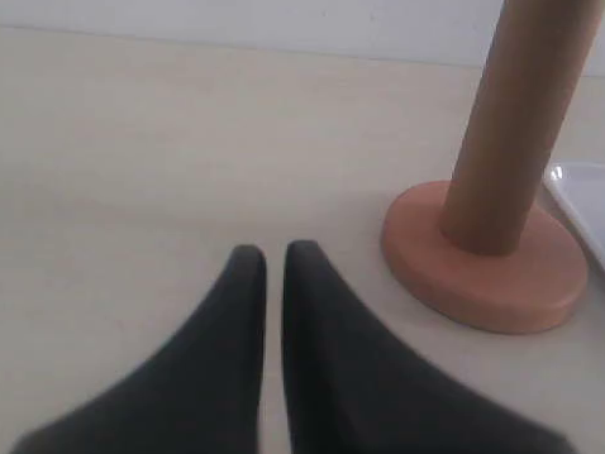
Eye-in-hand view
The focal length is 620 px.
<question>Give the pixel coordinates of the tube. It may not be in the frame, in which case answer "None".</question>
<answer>532,63</answer>
